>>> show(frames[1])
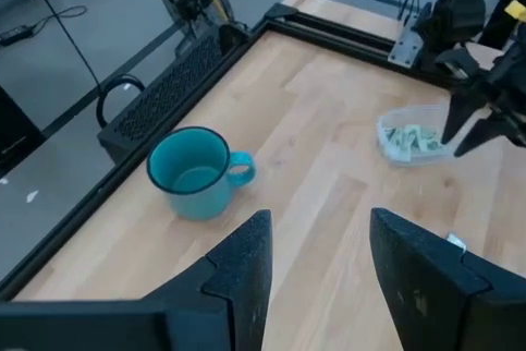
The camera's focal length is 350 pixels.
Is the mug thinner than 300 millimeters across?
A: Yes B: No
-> A
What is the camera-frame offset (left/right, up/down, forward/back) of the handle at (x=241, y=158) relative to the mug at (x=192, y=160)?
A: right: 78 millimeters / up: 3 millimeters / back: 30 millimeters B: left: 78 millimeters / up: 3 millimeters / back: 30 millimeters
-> A
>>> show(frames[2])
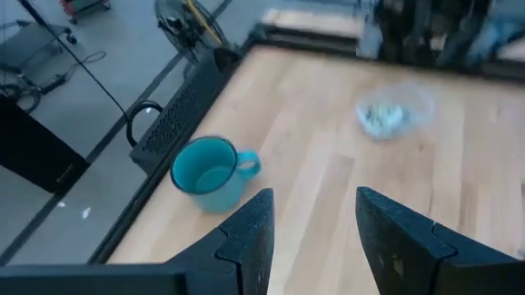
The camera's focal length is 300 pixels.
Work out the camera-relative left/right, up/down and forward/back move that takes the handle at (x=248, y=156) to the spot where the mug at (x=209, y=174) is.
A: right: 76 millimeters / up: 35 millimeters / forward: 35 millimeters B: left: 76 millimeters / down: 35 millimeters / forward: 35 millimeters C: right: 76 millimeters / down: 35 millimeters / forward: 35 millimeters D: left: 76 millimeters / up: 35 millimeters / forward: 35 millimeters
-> B
